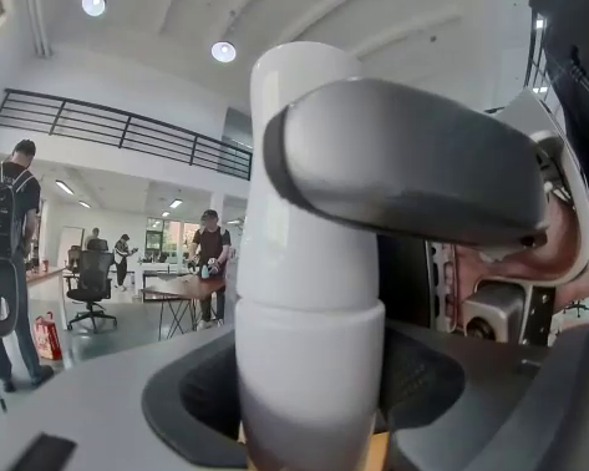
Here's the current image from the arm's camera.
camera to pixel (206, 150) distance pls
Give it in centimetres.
That's 545.0 centimetres.
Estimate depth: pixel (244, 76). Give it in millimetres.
5560 millimetres, roughly.
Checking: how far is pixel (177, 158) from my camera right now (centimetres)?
Depth: 480.4 centimetres.
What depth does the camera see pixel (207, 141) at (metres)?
5.440 metres or so.
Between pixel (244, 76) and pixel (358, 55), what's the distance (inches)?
Estimated: 165.5 inches.
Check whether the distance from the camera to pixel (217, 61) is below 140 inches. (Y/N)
N.
